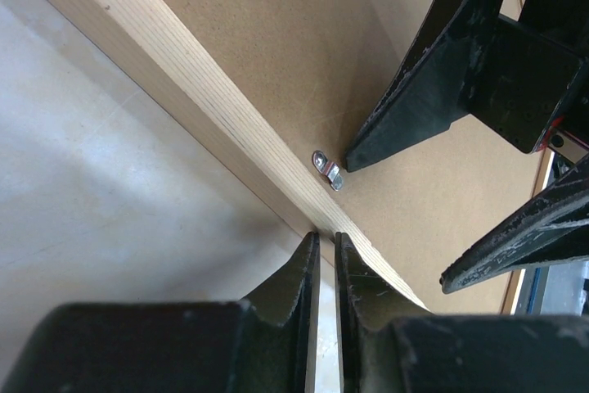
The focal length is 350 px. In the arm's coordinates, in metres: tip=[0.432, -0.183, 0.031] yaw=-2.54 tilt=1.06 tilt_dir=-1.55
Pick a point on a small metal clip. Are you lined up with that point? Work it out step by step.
Small metal clip: pixel (326, 167)
Where the gripper would land if it went straight down: (326, 242)
Error right in the picture ≈ 0.007 m
Error up in the picture ≈ 0.032 m
Picture right, in the arm's axes = (cos(yaw), sin(yaw)) = (cos(-2.54), sin(-2.54)) = (-0.824, -0.566)
Picture up, in the arm's axes = (-sin(yaw), cos(yaw)) = (0.566, -0.824)
Move = error right × picture right + error up × picture up = 0.007 × (-0.824, -0.566) + 0.032 × (0.566, -0.824) = (0.012, -0.030) m
New position = tip + move = (0.432, -0.183) + (0.012, -0.030) = (0.444, -0.213) m
Length of the move = √(0.012² + (-0.030)²) = 0.032 m
Lined up (within 0.02 m)? 0.032 ≥ 0.02, so no
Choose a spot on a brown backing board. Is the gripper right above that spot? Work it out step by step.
Brown backing board: pixel (307, 53)
Where the gripper would land if it went straight down: (326, 242)
Error right in the picture ≈ -0.005 m
Error up in the picture ≈ 0.079 m
Picture right, in the arm's axes = (cos(yaw), sin(yaw)) = (cos(-2.54), sin(-2.54)) = (-0.824, -0.566)
Picture up, in the arm's axes = (-sin(yaw), cos(yaw)) = (0.566, -0.824)
Move = error right × picture right + error up × picture up = -0.005 × (-0.824, -0.566) + 0.079 × (0.566, -0.824) = (0.049, -0.062) m
New position = tip + move = (0.432, -0.183) + (0.049, -0.062) = (0.481, -0.245) m
Length of the move = √(0.049² + (-0.062)²) = 0.079 m
Lined up (within 0.02 m)? 0.079 ≥ 0.02, so no
